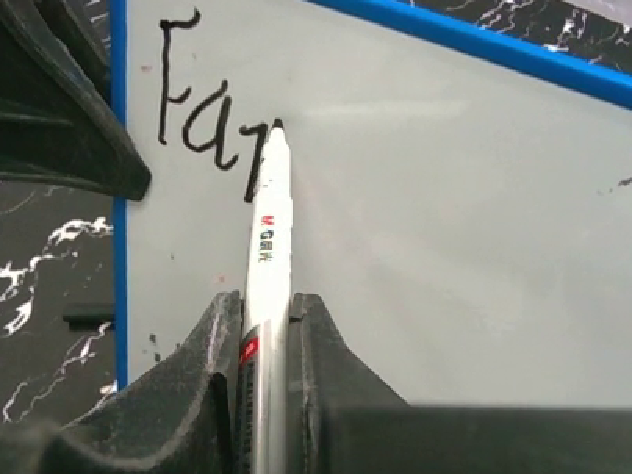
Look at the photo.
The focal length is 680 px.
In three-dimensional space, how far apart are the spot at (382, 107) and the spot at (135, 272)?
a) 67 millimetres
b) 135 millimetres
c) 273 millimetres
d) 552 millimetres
b)
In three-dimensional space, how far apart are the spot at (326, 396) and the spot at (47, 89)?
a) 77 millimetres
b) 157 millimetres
b)
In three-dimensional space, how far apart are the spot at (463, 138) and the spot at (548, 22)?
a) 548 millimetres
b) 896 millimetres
a)
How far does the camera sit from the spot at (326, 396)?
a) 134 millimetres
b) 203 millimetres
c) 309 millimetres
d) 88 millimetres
d)
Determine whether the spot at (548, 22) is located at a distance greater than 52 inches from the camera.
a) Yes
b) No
b)
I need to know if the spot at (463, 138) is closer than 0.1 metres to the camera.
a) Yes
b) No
b)
